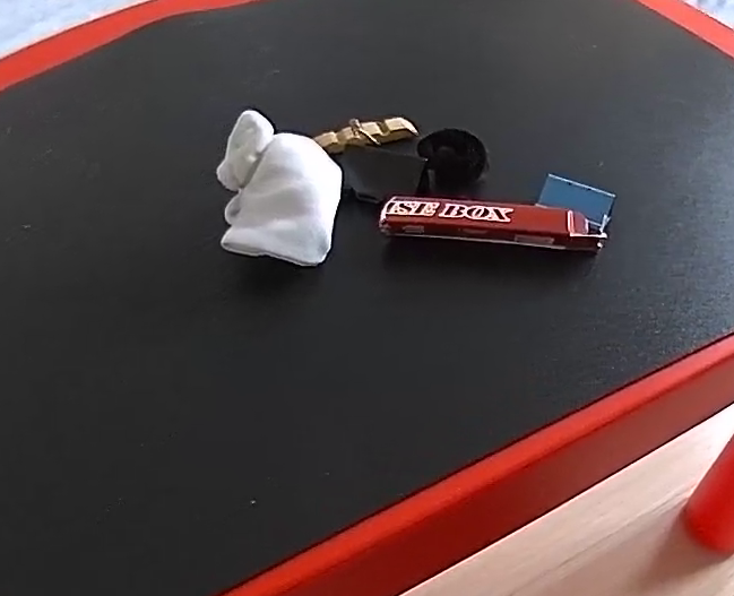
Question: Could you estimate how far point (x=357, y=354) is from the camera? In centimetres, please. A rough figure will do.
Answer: 25 cm.

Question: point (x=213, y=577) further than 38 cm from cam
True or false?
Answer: False.

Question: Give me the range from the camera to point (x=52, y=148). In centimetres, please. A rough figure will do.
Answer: 38 cm.

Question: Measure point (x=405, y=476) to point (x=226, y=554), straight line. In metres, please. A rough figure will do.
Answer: 0.06 m.

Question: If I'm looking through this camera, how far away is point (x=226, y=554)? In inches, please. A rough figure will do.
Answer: 8 in.

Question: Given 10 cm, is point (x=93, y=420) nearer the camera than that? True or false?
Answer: False.

